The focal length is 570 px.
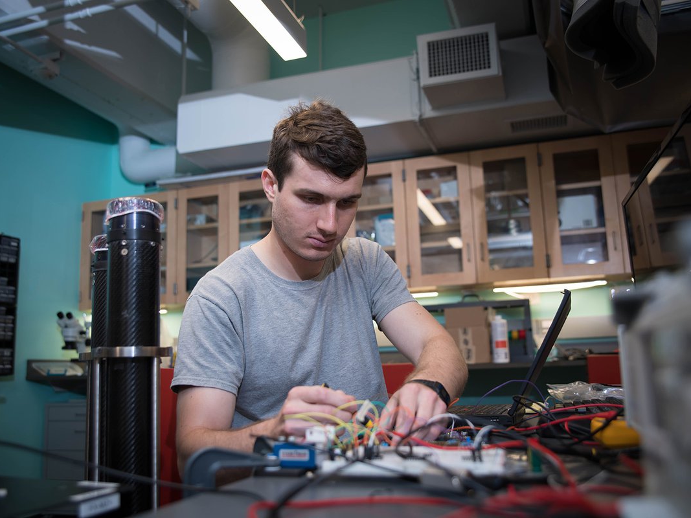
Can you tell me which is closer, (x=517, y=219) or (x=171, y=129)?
(x=517, y=219)

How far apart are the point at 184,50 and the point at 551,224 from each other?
2663 mm

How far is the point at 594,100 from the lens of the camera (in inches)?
89.0

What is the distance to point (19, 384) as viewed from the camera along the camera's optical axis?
3.57 meters

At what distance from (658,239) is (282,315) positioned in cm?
79

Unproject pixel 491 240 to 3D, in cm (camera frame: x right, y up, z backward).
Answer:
(83, 11, -329)

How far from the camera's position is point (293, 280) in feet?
4.67

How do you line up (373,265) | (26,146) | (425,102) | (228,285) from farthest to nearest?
(26,146)
(425,102)
(373,265)
(228,285)

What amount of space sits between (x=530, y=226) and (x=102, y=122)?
3.20 meters

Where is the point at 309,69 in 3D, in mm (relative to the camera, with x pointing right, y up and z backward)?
(-262, 1366, -4136)

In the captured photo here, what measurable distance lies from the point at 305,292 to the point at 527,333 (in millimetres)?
2117

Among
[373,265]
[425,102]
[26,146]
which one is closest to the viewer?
[373,265]

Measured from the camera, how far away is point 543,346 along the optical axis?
1.18m

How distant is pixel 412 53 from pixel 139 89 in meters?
1.70

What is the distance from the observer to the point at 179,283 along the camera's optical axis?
382 centimetres

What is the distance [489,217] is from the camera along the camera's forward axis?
331cm

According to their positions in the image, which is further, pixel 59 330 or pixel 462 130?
pixel 59 330

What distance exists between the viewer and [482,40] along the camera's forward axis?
2.81 m

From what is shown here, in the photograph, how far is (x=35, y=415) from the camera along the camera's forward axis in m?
3.65

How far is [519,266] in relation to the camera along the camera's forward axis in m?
3.21

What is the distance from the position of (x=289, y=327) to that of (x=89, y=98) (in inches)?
117

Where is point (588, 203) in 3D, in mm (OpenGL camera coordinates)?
(1338, 305, -3190)

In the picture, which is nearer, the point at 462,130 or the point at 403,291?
the point at 403,291
